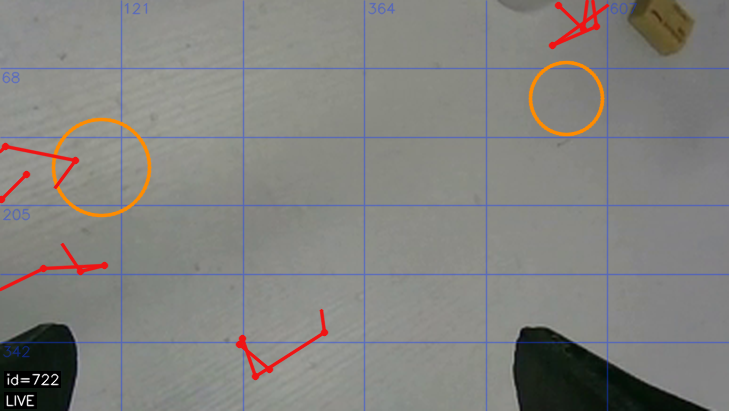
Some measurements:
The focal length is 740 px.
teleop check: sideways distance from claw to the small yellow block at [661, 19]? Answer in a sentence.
To be in line with the small yellow block at [661, 19], the fingertips should slide 18.5 centimeters right.
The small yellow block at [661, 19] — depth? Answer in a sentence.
The depth of the small yellow block at [661, 19] is 38.5 centimeters.
